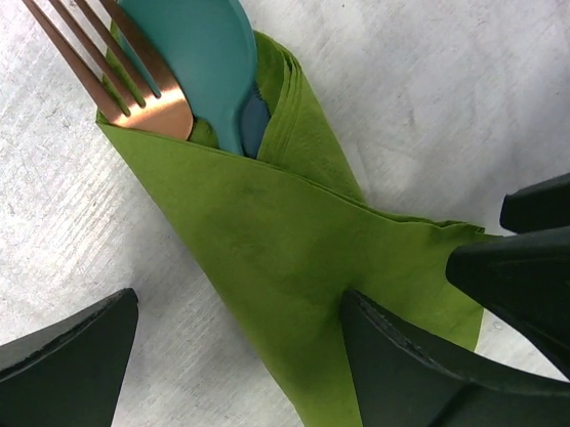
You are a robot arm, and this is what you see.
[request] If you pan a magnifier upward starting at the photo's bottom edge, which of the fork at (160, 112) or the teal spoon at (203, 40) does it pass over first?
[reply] the fork
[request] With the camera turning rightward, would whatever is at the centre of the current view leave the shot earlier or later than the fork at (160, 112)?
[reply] later
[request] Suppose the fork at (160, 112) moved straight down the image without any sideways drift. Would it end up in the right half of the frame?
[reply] no
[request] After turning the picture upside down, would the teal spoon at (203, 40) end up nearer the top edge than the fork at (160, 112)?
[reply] no
